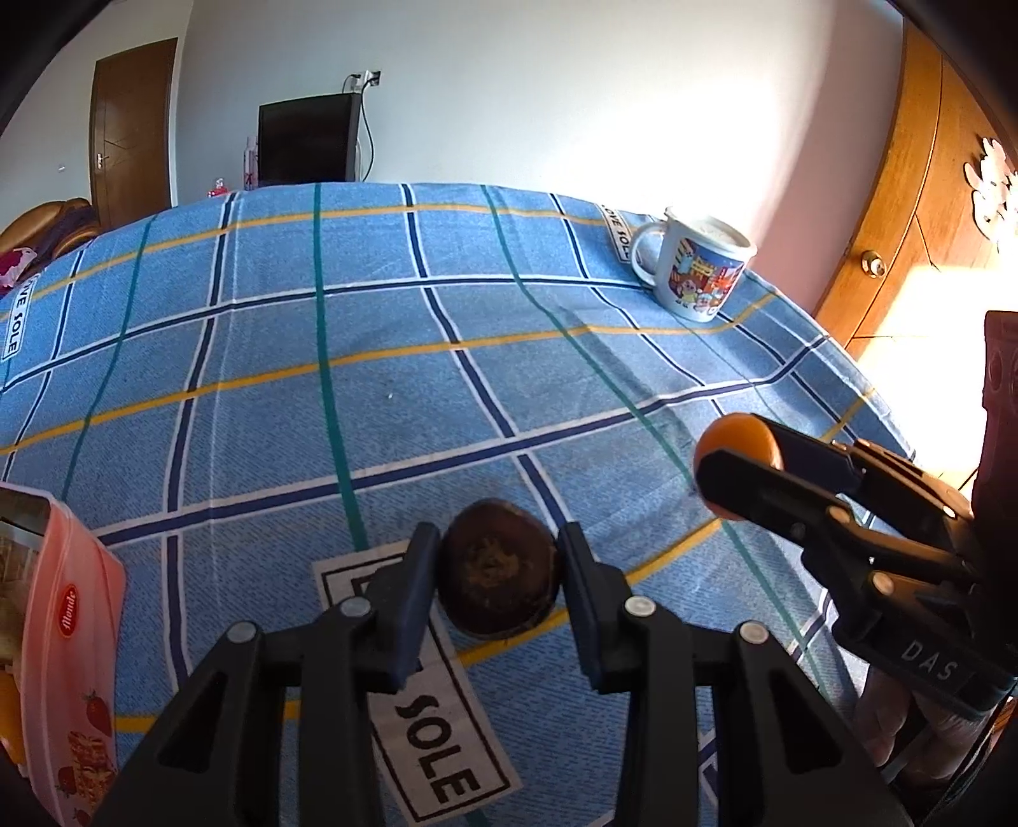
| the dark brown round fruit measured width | 36 mm. |
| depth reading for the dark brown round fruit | 99 mm. |
